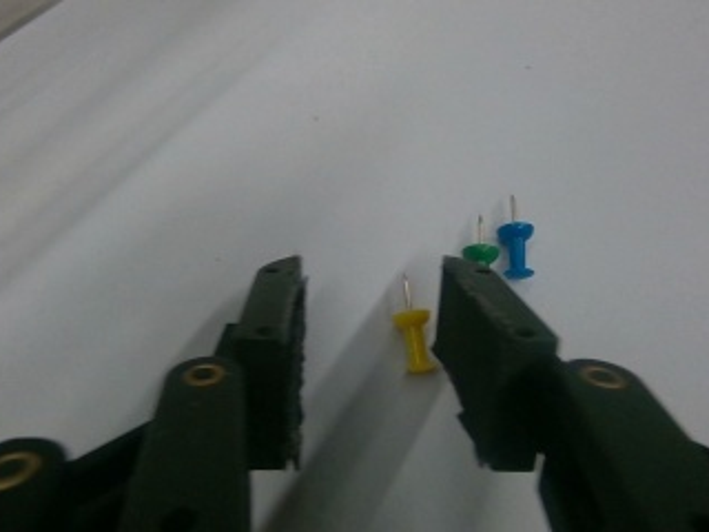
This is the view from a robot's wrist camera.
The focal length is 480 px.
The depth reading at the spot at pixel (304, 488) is 3.9 inches.
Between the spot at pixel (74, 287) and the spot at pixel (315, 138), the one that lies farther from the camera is the spot at pixel (315, 138).
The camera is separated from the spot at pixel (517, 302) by 3.2 inches.
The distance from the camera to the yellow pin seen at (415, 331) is 4.4 inches.
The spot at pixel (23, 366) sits 4.0 inches from the camera.
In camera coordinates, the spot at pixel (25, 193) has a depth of 4.7 inches.
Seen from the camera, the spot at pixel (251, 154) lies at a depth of 5.2 inches.
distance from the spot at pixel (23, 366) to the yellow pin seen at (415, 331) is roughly 3.5 inches
